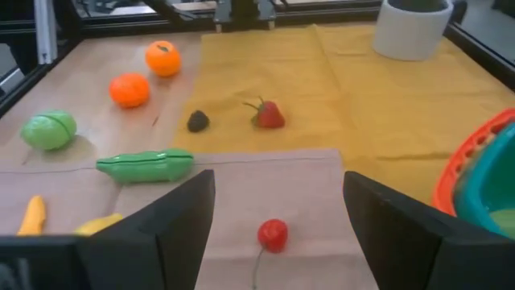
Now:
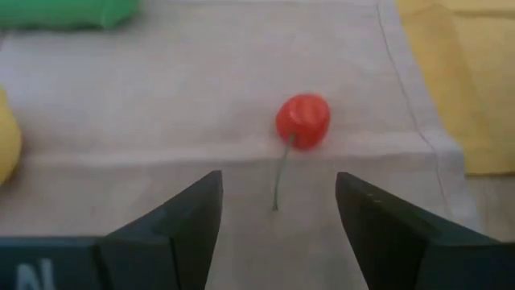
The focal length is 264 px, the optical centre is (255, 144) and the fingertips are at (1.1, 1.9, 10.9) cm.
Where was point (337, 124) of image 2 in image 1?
[296, 235]
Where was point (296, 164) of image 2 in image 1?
[268, 260]
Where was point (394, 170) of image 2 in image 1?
[330, 265]
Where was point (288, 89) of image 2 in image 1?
[266, 213]
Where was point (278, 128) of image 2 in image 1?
[258, 239]
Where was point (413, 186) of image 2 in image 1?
[343, 276]
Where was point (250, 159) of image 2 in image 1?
[241, 258]
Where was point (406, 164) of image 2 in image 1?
[339, 261]
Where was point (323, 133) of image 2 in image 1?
[283, 242]
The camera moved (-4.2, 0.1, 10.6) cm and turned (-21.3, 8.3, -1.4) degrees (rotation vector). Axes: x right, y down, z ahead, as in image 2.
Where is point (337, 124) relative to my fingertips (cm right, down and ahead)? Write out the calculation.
Same point in image 1: (296, 235)
Lens distortion: small
With the camera's turn undone = (296, 235) rotated by (21.3, -8.3, 1.4) degrees = (255, 133)
Shift in x = 255 − 337 = -82 px
Pixels from centre = 255 − 255 = 0 px
Depth = (focal length × move right − pixels from centre × move ahead) ÷ shift = (264 × (-4.2) − 0 × 10.6) ÷ (-82) = (-1108.8 − 0) ÷ (-82) = -1108.8 ÷ (-82) = 13.5 cm
Right of the camera = (x − centre x) × depth ÷ focal length = (337 − 255) × 13.5 ÷ 264 = 4.2 cm
Down from the camera = (y − centre y) × depth ÷ focal length = (124 − 144) × 13.5 ÷ 264 = -1.0 cm
Offset = (right, down, depth) − fingertips = (4.2, -1.0, 13.5) − (1.1, 1.9, 10.9) = (3.1, -2.9, 2.6) cm
Would the fingertips close on that exact spot? no
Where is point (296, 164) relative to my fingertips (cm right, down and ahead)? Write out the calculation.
Same point in image 1: (268, 260)
Lens distortion: small
With the camera's turn undone = (268, 260) rotated by (21.3, -8.3, 1.4) degrees = (228, 155)
Shift in x = 228 − 296 = -68 px
Pixels from centre = 228 − 255 = -27 px
Depth = (focal length × move right − pixels from centre × move ahead) ÷ shift = (264 × (-4.2) − (-27) × 10.6) ÷ (-68) = (-1108.8 − (-286.2)) ÷ (-68) = -822.6 ÷ (-68) = 12.1 cm
Right of the camera = (x − centre x) × depth ÷ focal length = (296 − 255) × 12.1 ÷ 264 = 1.9 cm
Down from the camera = (y − centre y) × depth ÷ focal length = (164 − 144) × 12.1 ÷ 264 = 0.9 cm
Offset = (right, down, depth) − fingertips = (1.9, 0.9, 12.1) − (1.1, 1.9, 10.9) = (0.8, -1.0, 1.2) cm
Would the fingertips close on that exact spot? maybe
